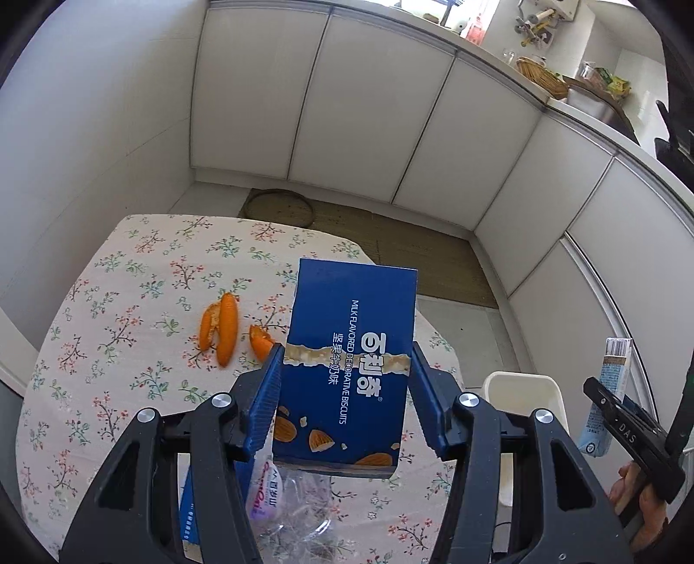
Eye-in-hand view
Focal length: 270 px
(1) When you look at this picture and think about how far things are from the camera, which would you say is nearer, the point at (184,163) or the point at (394,363)? Return JSON.
Solution: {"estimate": "point at (394,363)"}
(2) depth of the point at (345,432)
Answer in millimeters. Return JSON.
Solution: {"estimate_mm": 97}
(3) From where the camera sits, does the point at (414,159) lie nearer than the point at (258,119)? Return JSON.
Solution: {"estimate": false}
(4) Distance from the point at (184,163) to the point at (394,363)? Answer in millimeters. Return JSON.
Solution: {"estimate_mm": 1021}
(5) The point at (463,152): less than 2000 millimeters from camera? Return JSON.
Solution: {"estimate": true}
